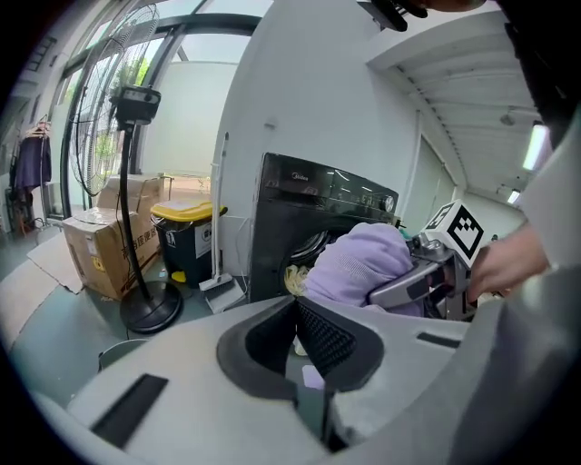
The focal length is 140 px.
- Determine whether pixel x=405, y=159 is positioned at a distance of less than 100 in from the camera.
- yes
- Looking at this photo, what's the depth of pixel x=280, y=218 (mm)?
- 390 mm
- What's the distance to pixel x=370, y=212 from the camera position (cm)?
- 46.9 cm
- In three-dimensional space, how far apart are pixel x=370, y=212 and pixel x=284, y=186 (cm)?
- 33.6 cm
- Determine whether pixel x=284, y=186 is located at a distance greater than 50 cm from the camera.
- no
